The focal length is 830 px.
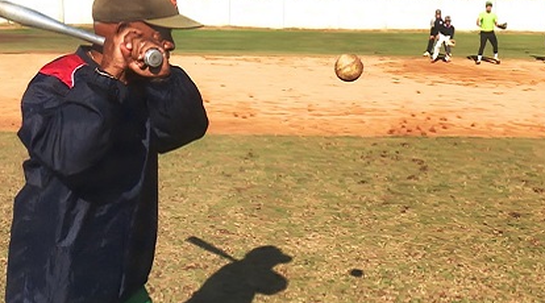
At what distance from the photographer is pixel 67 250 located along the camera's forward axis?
8.17 feet

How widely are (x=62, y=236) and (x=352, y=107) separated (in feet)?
38.0

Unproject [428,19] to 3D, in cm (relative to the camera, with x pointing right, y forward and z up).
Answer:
(969, 5130, 822)

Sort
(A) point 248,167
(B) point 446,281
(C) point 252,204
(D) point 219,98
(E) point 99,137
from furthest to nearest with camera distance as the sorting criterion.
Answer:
1. (D) point 219,98
2. (A) point 248,167
3. (C) point 252,204
4. (B) point 446,281
5. (E) point 99,137

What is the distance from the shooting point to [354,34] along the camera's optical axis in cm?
4387

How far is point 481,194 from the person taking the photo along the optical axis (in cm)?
737

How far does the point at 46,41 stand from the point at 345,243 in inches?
1083

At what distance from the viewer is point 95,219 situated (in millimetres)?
2536

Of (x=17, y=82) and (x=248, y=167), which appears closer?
(x=248, y=167)

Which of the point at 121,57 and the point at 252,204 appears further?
the point at 252,204

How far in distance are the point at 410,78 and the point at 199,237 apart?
13.9m

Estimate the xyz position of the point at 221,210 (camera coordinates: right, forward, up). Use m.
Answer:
(-0.41, 6.74, -0.47)

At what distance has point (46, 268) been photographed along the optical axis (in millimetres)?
2498

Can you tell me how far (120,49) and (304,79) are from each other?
1570 cm

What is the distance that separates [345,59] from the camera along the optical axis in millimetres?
11359

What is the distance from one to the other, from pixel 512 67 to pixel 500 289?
1848 cm

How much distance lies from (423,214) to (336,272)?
5.49 ft

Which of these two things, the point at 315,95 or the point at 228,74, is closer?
the point at 315,95

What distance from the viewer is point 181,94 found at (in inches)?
109

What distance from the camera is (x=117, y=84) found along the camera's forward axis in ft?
8.04

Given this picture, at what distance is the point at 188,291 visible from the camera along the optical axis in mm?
4872

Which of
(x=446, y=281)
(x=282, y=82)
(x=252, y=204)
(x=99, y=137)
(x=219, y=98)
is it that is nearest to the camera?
(x=99, y=137)

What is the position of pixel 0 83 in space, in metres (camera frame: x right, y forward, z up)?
(-5.32, 16.46, 1.33)
